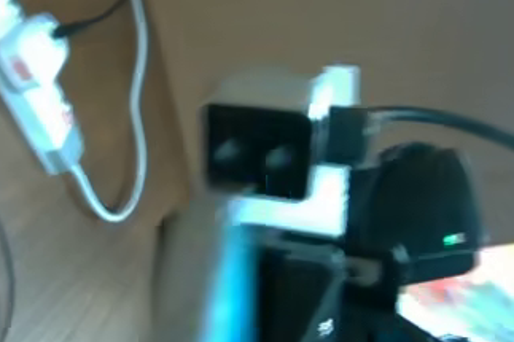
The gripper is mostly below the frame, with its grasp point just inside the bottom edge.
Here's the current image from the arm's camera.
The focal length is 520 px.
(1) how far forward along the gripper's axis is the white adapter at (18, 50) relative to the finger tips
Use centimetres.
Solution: 33.2
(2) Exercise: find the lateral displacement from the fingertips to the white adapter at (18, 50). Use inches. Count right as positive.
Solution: -5.3
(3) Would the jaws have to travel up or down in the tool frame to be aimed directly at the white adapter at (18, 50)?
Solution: down
